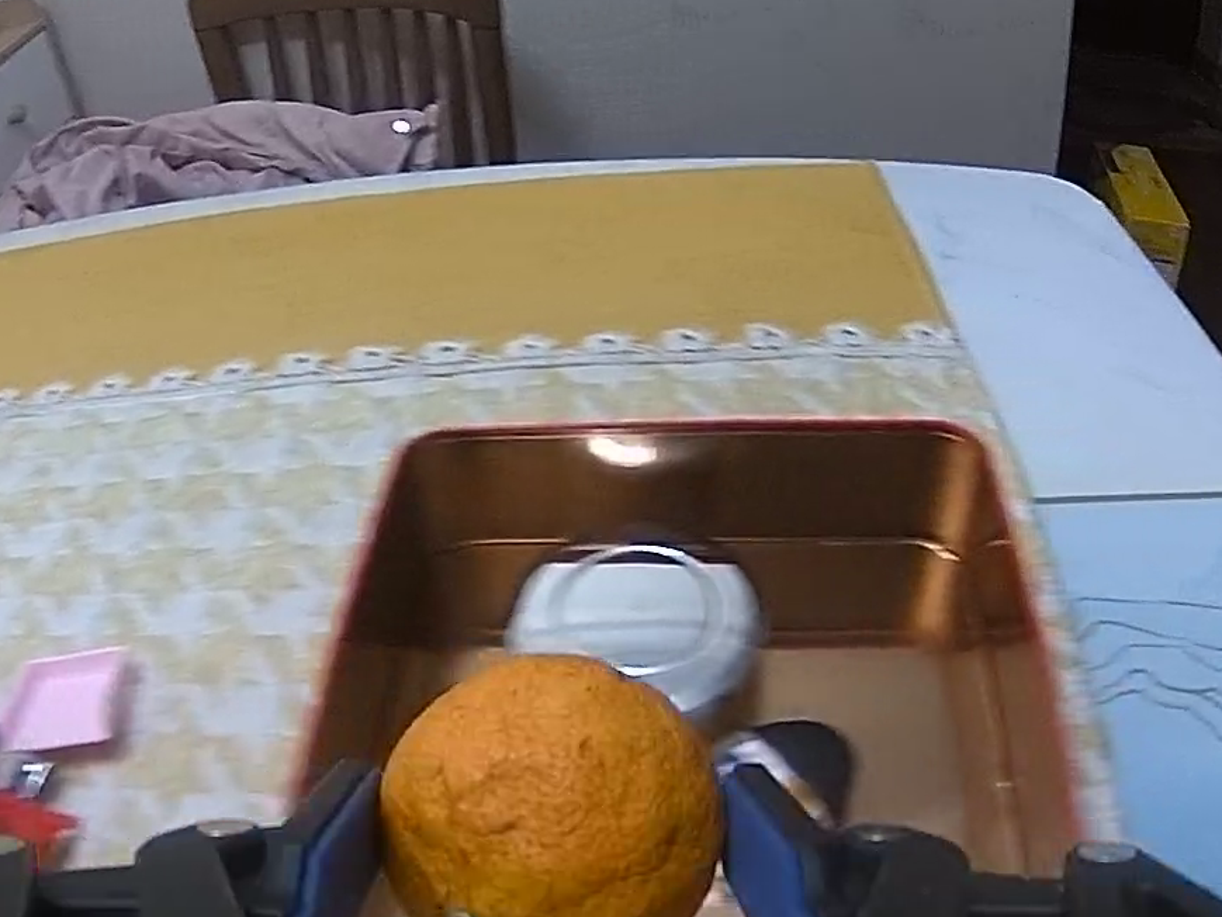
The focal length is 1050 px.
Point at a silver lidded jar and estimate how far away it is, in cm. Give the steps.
Location: (637, 615)
Endpoints: (533, 570), (758, 667)
Size in the image = √((758 − 533)² + (667 − 570)²) = 245 px
Actual size ≈ 7.4 cm
Distance from the camera = focal length × actual size / size in the image = 1050 × 7.4 / 245 = 31.7 cm
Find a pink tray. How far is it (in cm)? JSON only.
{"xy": [72, 699], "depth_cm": 34.2}
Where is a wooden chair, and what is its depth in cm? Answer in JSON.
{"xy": [353, 45], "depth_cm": 112.7}
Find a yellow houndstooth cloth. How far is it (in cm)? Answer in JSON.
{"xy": [156, 509], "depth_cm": 41.6}
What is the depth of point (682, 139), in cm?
124.9
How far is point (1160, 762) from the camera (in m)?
0.282
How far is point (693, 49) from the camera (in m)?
1.161
